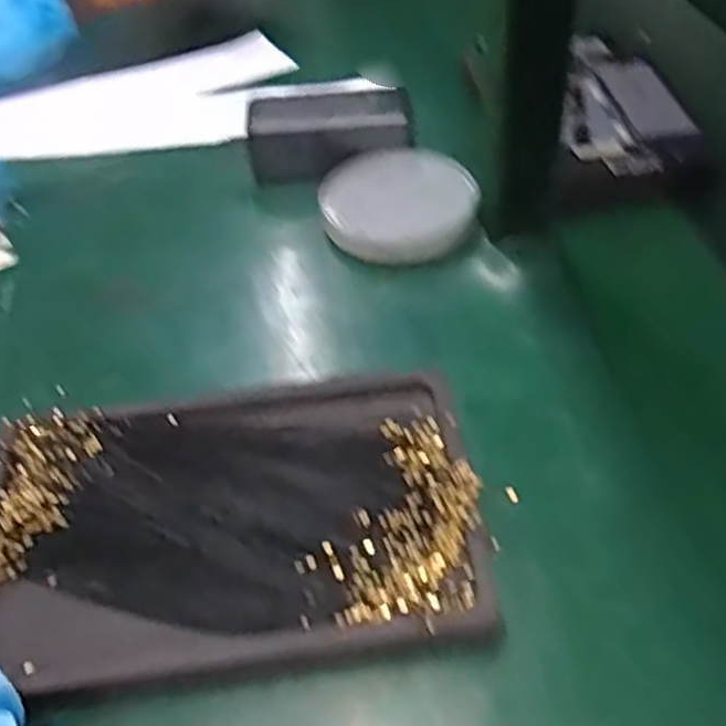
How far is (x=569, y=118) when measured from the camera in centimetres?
60.5

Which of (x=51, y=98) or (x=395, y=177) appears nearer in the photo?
(x=395, y=177)

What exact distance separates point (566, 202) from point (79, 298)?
0.352 metres

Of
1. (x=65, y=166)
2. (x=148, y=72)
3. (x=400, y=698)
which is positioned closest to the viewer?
(x=400, y=698)

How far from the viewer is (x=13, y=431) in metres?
0.427

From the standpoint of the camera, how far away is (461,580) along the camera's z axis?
36.3 centimetres

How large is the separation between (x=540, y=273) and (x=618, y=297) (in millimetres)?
53

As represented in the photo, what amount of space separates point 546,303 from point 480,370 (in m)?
0.075

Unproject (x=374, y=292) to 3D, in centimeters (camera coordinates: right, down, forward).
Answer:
(0.8, -4.9, 53.6)

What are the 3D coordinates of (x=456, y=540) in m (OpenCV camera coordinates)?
(0.045, 0.085, 0.373)

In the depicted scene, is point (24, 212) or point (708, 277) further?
point (24, 212)

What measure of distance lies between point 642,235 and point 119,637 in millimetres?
426

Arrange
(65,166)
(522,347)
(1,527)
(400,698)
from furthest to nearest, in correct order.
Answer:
(65,166)
(522,347)
(1,527)
(400,698)

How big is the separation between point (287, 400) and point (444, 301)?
5.41 inches

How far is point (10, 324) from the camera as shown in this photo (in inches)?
20.01

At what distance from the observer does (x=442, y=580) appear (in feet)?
1.198

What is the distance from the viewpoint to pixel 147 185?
0.603m

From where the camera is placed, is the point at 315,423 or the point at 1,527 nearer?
the point at 1,527

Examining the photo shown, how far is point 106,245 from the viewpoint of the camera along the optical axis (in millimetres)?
559

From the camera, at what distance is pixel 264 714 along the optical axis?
1.100 ft

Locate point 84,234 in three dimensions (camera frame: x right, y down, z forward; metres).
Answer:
(-0.198, -0.092, 0.564)

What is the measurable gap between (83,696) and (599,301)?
1.211 feet

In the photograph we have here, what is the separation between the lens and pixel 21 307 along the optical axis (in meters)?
0.525
